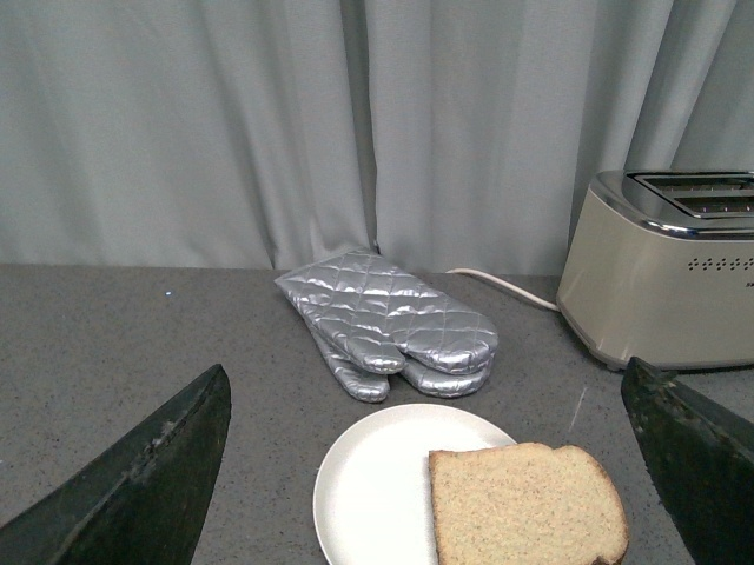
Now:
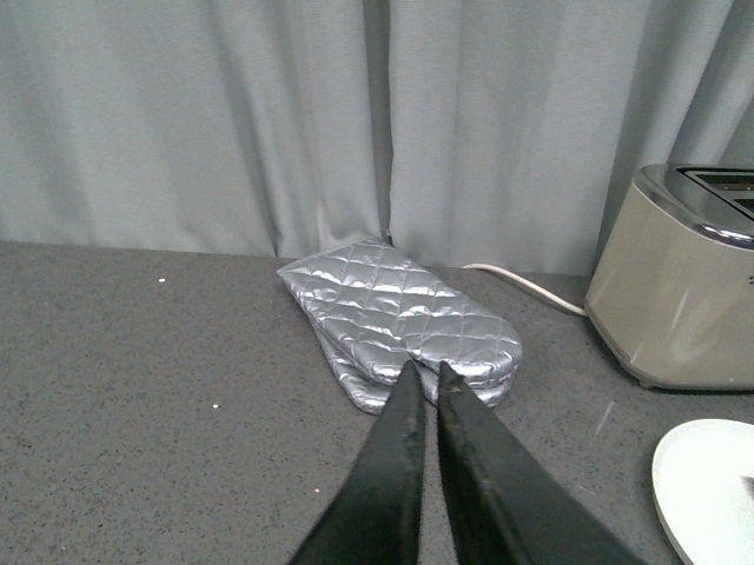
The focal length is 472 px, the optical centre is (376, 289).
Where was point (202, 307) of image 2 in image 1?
[206, 316]
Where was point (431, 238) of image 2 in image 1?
[415, 246]
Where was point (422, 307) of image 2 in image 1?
[408, 307]
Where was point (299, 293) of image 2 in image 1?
[296, 298]
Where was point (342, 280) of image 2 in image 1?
[334, 286]
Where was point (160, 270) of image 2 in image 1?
[167, 284]
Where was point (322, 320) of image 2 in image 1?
[317, 321]
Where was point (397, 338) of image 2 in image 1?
[386, 335]
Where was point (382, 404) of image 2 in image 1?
[373, 392]
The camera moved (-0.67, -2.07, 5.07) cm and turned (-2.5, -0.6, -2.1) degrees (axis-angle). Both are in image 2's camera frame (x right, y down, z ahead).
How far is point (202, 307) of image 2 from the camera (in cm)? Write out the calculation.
Match in image 1: (206, 316)
Lens distortion: small
With the camera's turn undone = (206, 316) rotated by (2.5, 0.6, 2.1) degrees = (211, 289)
Shift in y = 289 - 307 = -18 px
Pixels from centre = 289 - 289 = 0 px
Depth = (focal length * move down - pixels from centre * move ahead) / shift = (472 * (-2.07) - 0 * 5.07) / (-18) = (-977.04 - 0) / (-18) = -977.04 / (-18) = 54.3 cm
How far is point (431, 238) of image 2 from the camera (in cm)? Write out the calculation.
Match in image 1: (415, 246)
Lens distortion: small
With the camera's turn undone = (415, 246) rotated by (2.5, 0.6, 2.1) degrees = (422, 227)
Shift in y = 227 - 238 = -11 px
Pixels from centre = 227 - 289 = -62 px
Depth = (focal length * move down - pixels from centre * move ahead) / shift = (472 * (-2.07) - (-62) * 5.07) / (-11) = (-977.04 - (-314.34)) / (-11) = -662.7 / (-11) = 60.2 cm
